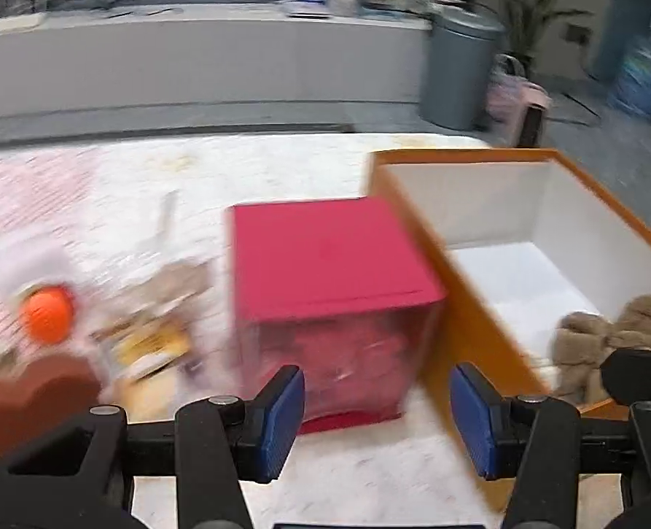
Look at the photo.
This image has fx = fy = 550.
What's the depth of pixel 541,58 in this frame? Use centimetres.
Around 224.2cm.
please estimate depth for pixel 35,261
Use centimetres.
Pixel 35,261 sits about 45.0cm away.
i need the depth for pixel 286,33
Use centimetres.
The camera is 169.2cm from pixel 286,33.
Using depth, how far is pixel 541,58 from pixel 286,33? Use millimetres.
Best guess: 1258mm.
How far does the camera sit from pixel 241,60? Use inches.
Estimated at 67.3in.
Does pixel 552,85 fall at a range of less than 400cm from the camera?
yes
